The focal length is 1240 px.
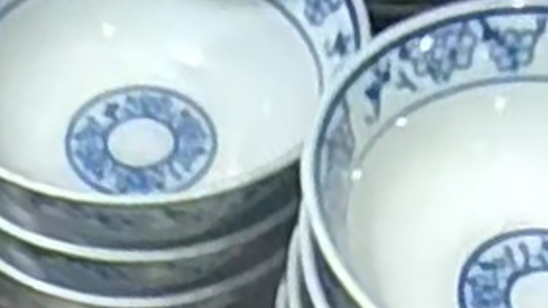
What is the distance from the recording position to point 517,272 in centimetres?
50.7

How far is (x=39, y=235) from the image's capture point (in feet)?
1.641

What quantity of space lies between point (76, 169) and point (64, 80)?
4.3cm

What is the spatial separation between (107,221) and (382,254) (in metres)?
0.110

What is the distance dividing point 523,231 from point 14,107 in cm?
22.9

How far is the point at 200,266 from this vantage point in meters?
0.524

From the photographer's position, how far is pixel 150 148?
584 mm

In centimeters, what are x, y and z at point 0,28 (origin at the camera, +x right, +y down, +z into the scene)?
(-12.5, -5.8, 56.4)

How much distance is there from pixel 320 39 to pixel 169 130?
0.085m

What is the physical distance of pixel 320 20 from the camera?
566mm

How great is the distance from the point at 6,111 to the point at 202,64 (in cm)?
9.4

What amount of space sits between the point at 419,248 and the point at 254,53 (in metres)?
0.134

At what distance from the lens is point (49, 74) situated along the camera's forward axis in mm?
572

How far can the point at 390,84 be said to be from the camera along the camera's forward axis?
49.7 cm

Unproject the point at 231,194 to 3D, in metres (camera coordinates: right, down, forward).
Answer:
(-0.017, 0.016, 0.494)

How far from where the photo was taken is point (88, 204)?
485 millimetres

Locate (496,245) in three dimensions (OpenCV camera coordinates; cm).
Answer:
(8.9, 3.7, 51.6)

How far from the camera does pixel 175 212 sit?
48.9 cm
